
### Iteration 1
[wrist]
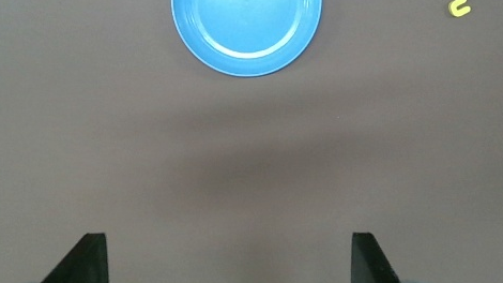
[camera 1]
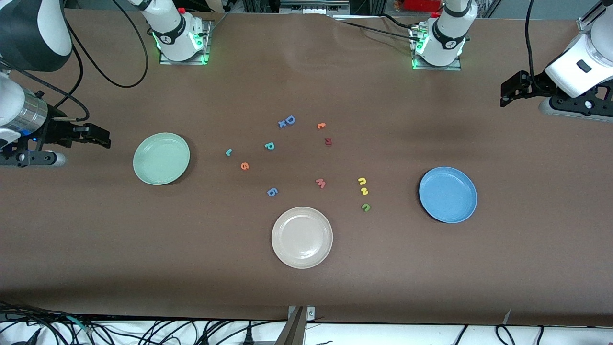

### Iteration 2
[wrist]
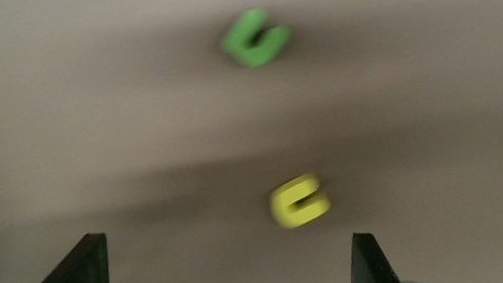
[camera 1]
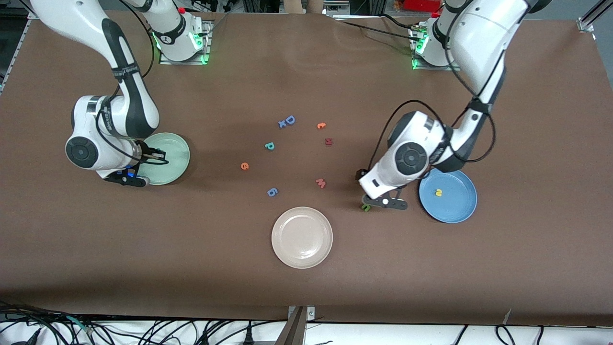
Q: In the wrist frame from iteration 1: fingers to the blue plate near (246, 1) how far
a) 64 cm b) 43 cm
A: b)

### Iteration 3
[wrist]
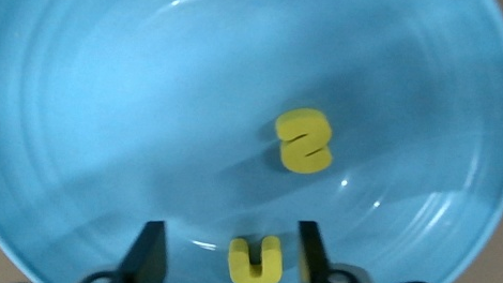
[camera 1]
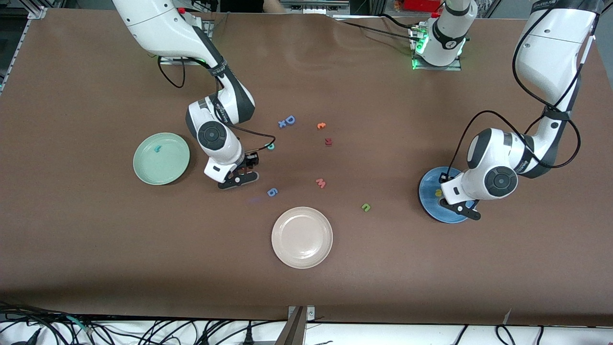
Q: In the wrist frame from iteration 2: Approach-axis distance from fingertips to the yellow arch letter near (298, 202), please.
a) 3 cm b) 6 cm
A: b)
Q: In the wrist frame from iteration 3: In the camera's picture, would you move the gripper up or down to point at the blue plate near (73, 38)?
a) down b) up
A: b)
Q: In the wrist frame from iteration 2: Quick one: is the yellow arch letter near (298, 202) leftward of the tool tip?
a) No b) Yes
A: a)
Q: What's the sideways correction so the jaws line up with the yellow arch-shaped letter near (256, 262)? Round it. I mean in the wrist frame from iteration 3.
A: 1 cm right
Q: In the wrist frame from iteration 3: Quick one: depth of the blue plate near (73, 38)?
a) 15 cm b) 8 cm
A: a)
